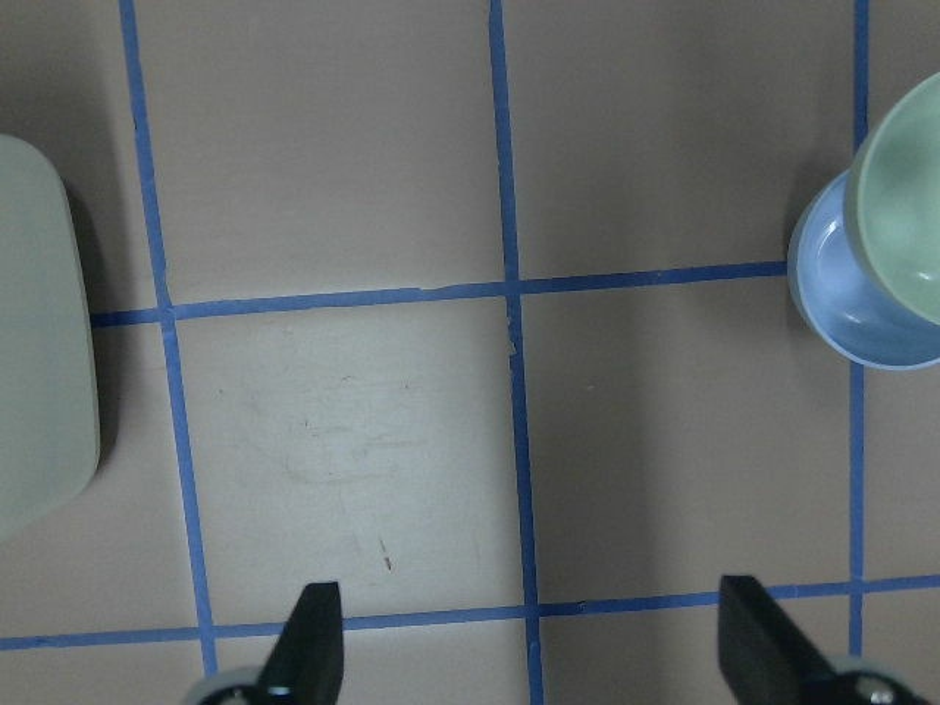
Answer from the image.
Sideways move to line up with the blue bowl at x=840, y=301, please. Report lengths in millimeters. Roughly is fine. Answer in JSON. Use signs: + is left.
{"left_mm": -230}
